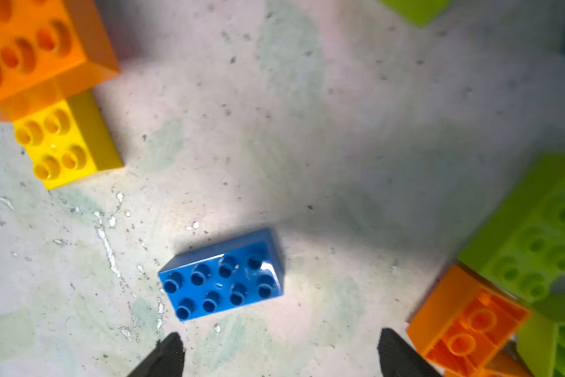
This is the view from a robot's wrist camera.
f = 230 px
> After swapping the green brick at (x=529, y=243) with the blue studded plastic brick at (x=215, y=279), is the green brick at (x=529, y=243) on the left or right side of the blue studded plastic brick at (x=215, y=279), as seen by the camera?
left
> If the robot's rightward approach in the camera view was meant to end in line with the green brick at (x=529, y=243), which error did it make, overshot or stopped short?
stopped short
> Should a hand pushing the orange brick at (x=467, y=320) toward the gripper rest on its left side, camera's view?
no
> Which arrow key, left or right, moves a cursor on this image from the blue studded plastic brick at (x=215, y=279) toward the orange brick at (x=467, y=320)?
right
